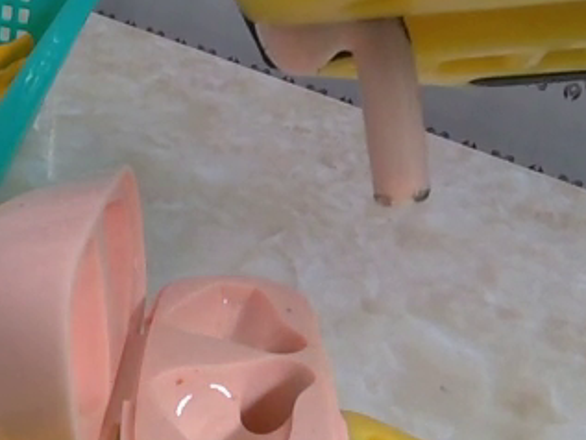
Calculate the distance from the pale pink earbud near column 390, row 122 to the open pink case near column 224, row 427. 3.6 centimetres
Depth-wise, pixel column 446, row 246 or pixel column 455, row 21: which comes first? pixel column 455, row 21
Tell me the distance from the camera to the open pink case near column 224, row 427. 7.5 centimetres
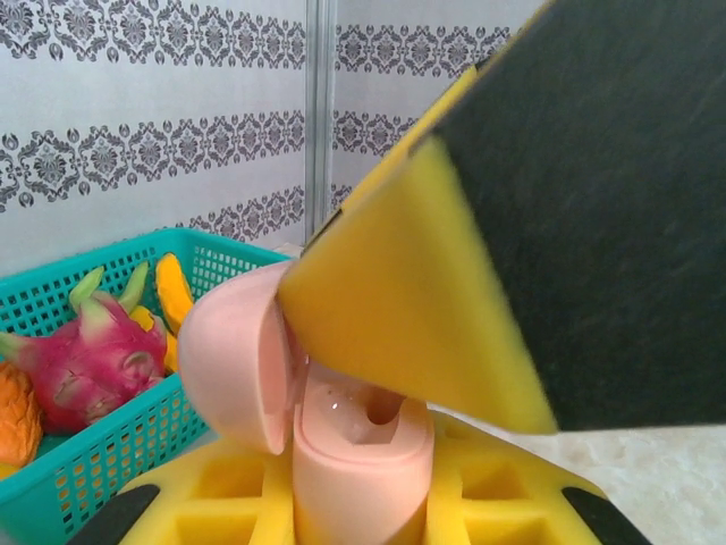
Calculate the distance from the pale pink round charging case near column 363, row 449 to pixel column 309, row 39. 80.5 centimetres
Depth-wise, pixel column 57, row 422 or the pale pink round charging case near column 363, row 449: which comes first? the pale pink round charging case near column 363, row 449
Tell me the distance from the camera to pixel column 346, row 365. 6.5 centimetres
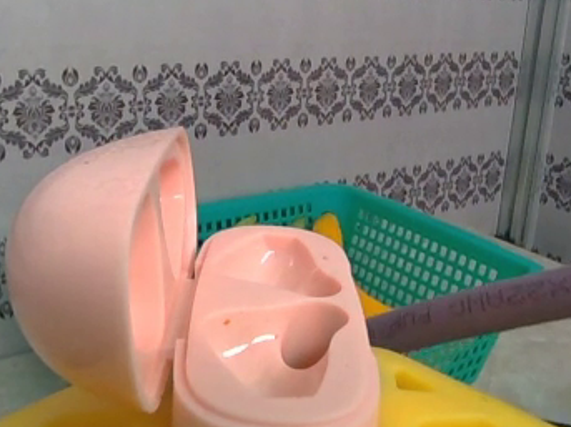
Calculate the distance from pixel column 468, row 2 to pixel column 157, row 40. 40.4 centimetres
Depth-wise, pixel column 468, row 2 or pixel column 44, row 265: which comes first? pixel column 44, row 265
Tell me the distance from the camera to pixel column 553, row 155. 87.0 centimetres
